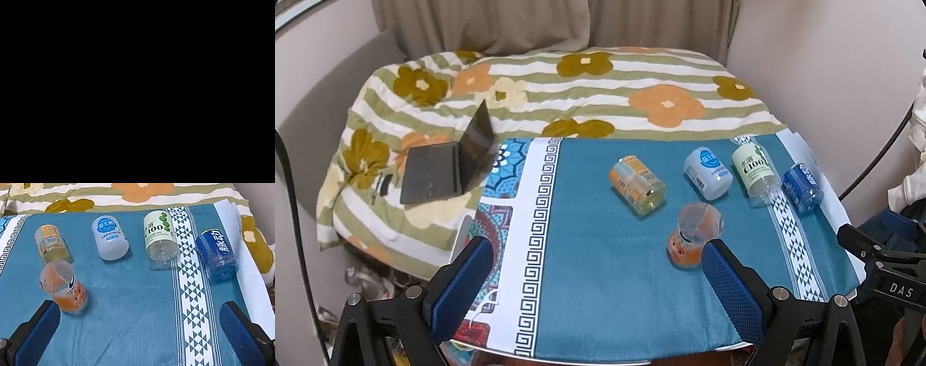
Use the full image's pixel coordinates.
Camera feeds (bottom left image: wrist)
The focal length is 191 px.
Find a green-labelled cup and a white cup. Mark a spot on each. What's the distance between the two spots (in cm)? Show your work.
Green-labelled cup: pixel (161, 236), depth ≈ 34.5 cm
White cup: pixel (110, 239), depth ≈ 34.6 cm
Offset across the image ≈ 9.3 cm
Depth offset = 34.6 − 34.5 = 0.1 cm
Distance = √(offset across the image² + depth offset²) = √(9.3² + 0.1²) = 9.3 cm
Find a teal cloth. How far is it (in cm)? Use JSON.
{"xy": [131, 301], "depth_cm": 33.0}
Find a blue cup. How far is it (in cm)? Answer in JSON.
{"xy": [218, 253], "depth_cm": 32.0}
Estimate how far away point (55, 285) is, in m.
0.257
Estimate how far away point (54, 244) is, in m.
0.346
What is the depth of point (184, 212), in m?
0.488
